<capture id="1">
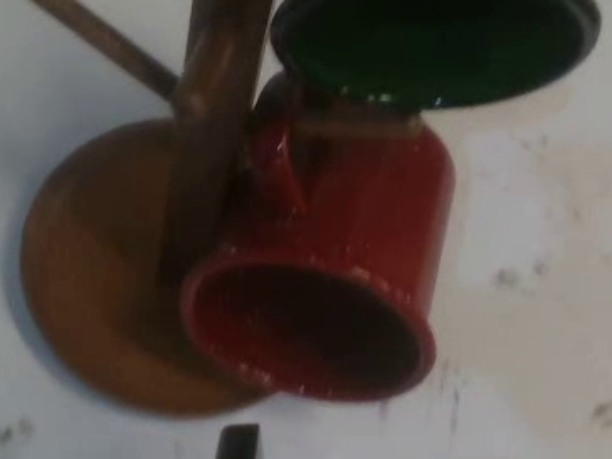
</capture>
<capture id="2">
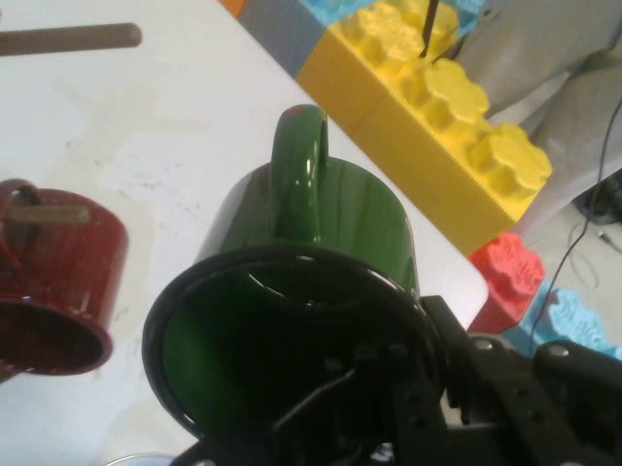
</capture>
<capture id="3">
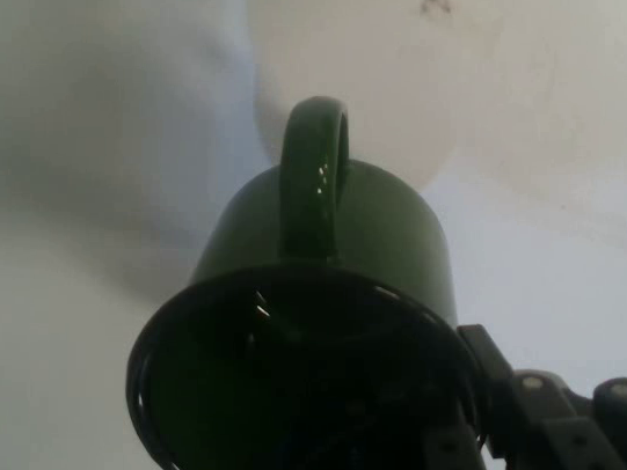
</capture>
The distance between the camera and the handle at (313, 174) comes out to 14.8 centimetres.
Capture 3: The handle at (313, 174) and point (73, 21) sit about 16.5 centimetres from each other.
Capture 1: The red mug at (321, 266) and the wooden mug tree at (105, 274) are 13.8 centimetres apart.
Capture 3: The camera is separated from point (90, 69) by 27.5 centimetres.
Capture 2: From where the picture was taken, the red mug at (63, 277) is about 34.9 centimetres away.
